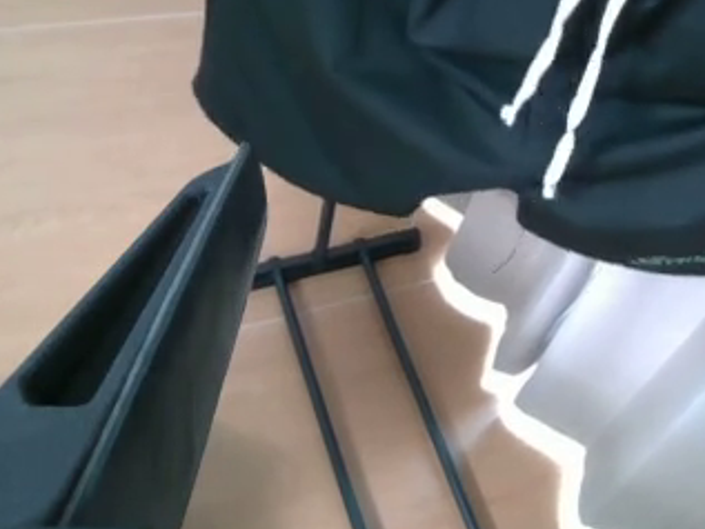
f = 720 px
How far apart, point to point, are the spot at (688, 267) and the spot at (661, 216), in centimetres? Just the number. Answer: 6.6
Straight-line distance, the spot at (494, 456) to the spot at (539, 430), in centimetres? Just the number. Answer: 9.0
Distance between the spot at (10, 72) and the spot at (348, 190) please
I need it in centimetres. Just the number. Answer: 122.4
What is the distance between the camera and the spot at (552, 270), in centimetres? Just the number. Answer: 103.6
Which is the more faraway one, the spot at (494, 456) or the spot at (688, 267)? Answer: spot at (494, 456)
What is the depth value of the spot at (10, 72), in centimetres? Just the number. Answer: 158.8
